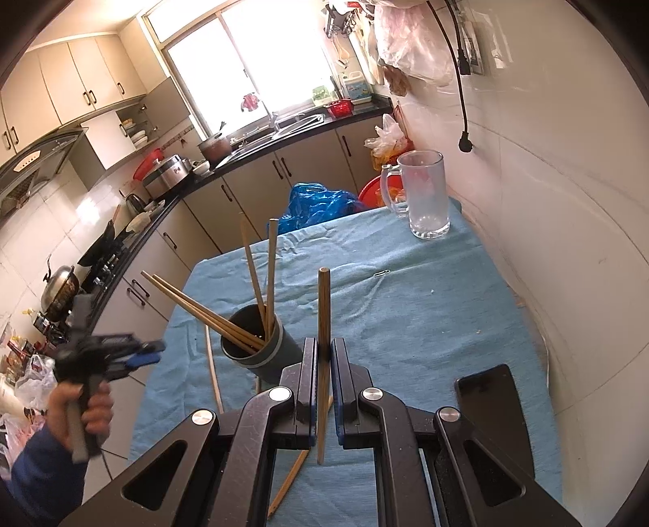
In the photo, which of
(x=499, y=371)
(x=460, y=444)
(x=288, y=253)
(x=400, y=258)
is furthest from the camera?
(x=288, y=253)

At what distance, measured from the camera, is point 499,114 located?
0.994ft

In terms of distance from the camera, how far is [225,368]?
392mm

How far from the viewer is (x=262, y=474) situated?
0.05 metres

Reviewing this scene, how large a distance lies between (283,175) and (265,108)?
626 millimetres

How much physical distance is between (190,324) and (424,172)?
56.3 centimetres

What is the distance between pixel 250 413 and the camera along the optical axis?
0.07m

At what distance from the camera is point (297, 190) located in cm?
95.3

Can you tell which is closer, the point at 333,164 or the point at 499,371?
the point at 499,371

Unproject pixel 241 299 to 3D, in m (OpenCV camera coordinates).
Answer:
(-0.166, 0.041, 0.503)

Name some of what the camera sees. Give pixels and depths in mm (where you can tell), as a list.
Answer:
- dark cup [264,353]: 276 mm
- blue cloth [426,316]: 334 mm
- glass mug [424,195]

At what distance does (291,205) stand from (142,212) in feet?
4.31

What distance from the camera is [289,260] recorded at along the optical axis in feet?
1.75

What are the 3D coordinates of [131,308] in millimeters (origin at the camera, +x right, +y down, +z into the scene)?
(-913, 136, 945)

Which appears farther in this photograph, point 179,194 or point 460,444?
point 179,194

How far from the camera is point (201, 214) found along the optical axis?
1562 mm

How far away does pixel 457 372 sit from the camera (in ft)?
0.86

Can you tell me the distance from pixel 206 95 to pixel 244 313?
6.765 feet
